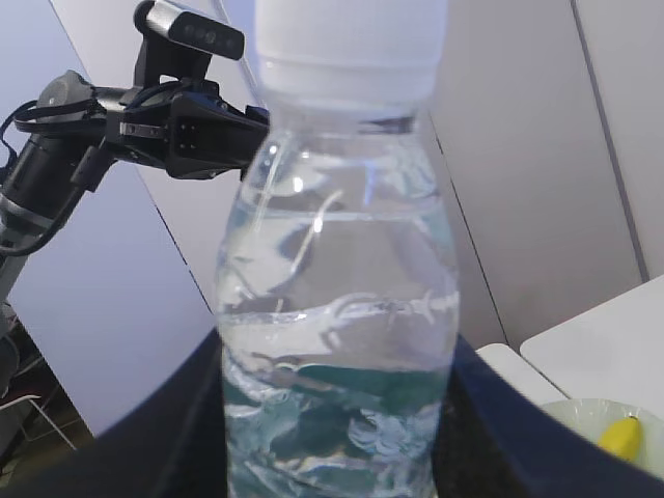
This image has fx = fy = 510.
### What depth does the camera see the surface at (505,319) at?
~155.9 centimetres

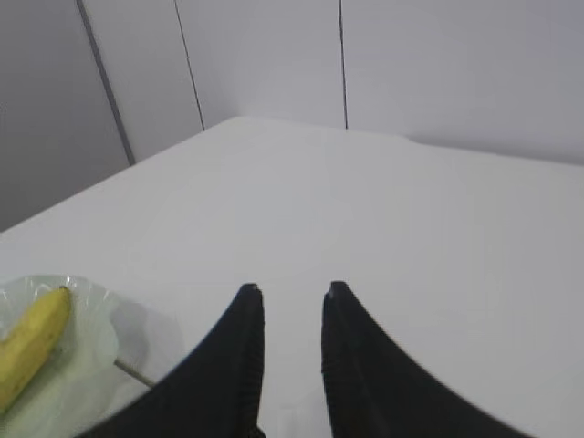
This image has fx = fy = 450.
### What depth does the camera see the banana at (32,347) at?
~41.5 centimetres

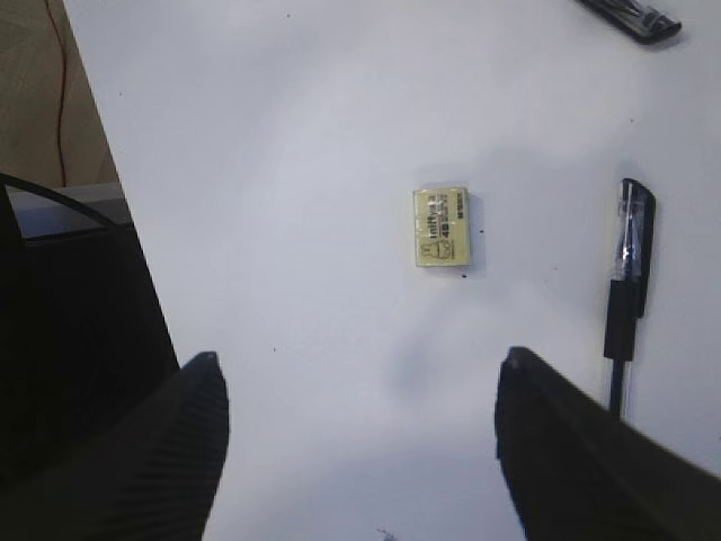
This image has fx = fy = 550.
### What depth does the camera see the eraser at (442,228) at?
~22.4 centimetres

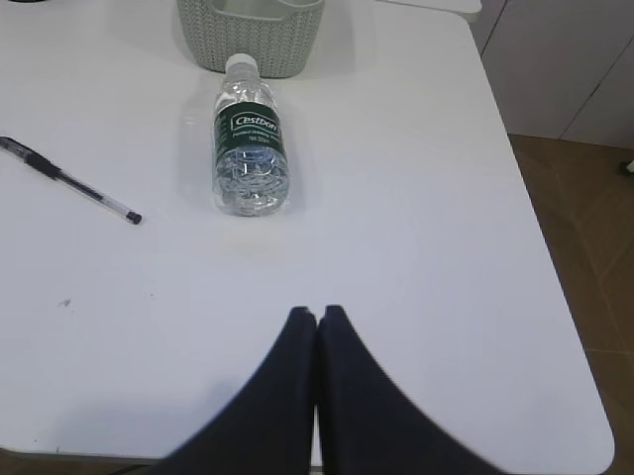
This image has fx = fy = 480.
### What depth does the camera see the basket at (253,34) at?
~48.2 centimetres

